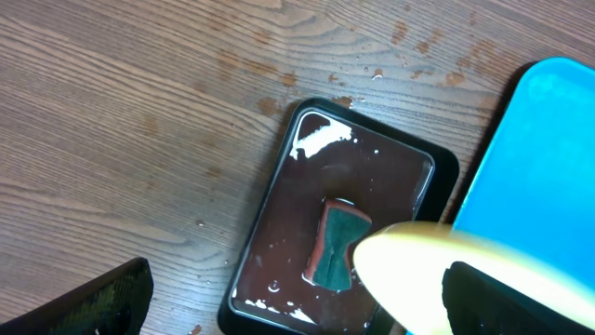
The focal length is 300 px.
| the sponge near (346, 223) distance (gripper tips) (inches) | 9.4 |
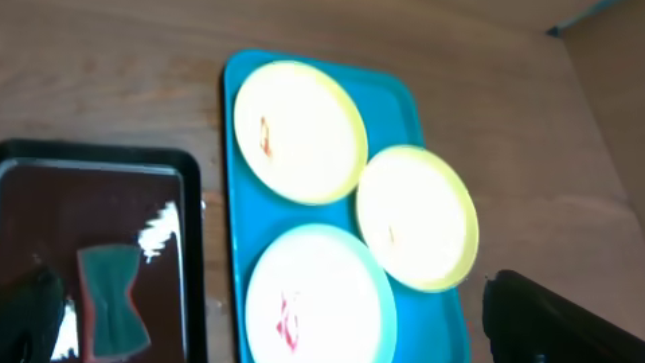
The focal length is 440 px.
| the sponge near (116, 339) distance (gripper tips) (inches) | 13.6 |
